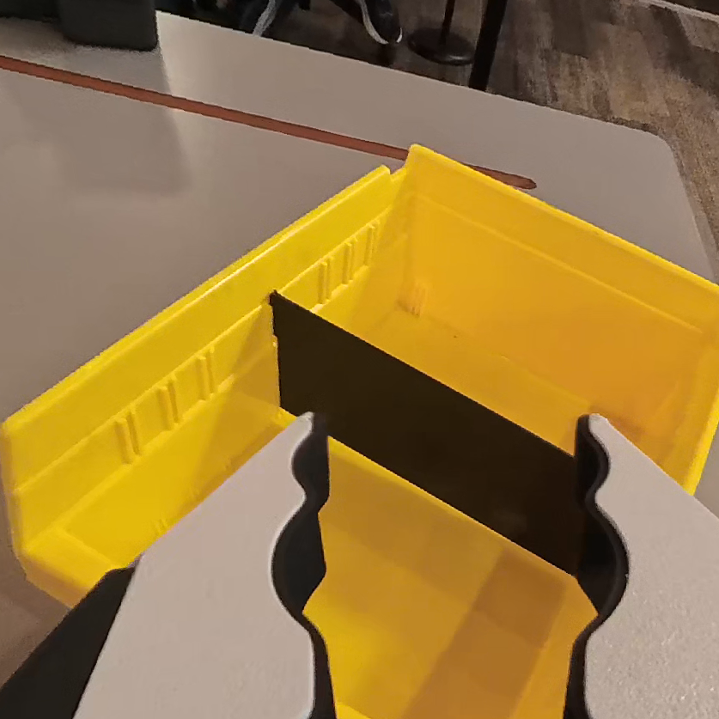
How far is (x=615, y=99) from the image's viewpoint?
2.73 meters

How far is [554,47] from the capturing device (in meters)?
3.01

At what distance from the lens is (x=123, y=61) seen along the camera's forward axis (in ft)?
2.23

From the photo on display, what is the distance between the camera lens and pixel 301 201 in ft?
1.84

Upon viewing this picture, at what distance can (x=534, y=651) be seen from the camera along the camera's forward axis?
0.29m

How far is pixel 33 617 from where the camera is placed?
297 mm

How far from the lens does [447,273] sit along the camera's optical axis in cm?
44.3

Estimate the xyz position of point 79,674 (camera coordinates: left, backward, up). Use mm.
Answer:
(31, -77, -36)

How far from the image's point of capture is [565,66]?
2.89 m

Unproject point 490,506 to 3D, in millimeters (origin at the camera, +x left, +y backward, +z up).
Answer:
(-68, -334, -76)

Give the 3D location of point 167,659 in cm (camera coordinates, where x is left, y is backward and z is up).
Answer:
(2.1, -7.8, -3.5)

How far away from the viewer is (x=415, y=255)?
1.476ft
